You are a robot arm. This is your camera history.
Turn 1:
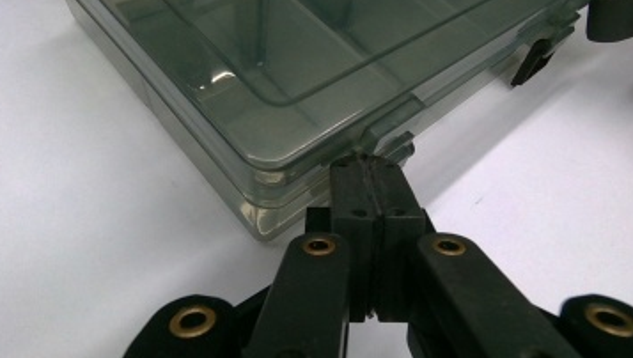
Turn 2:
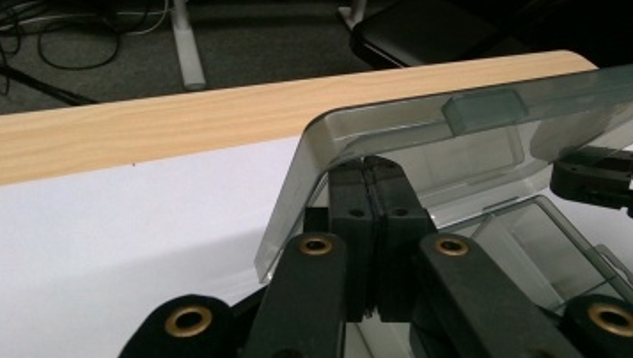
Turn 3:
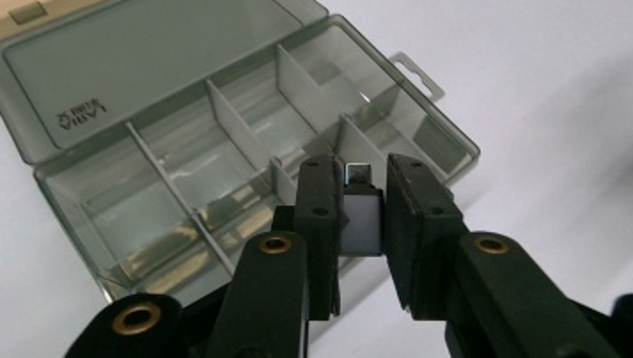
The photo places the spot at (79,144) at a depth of twenty centimetres.
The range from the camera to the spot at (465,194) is twenty-five centimetres.
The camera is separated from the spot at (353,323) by twenty-one centimetres.
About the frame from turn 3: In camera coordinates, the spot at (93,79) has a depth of twenty-six centimetres.
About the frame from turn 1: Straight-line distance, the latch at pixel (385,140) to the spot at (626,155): fifteen centimetres.
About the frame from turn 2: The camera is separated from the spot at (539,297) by twenty-one centimetres.
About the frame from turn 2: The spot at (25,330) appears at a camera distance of twenty centimetres.
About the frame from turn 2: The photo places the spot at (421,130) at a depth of nine centimetres.
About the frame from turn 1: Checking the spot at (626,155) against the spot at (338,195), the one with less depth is the spot at (338,195).
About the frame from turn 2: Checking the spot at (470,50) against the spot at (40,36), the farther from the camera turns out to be the spot at (40,36).
